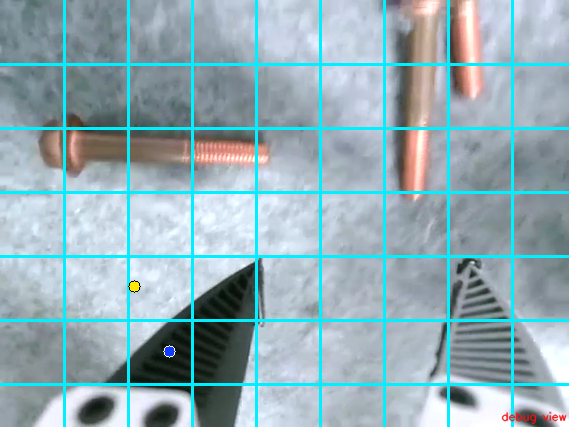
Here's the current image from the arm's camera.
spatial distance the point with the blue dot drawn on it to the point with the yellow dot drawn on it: 7.4 cm
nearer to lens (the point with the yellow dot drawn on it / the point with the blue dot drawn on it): the point with the blue dot drawn on it
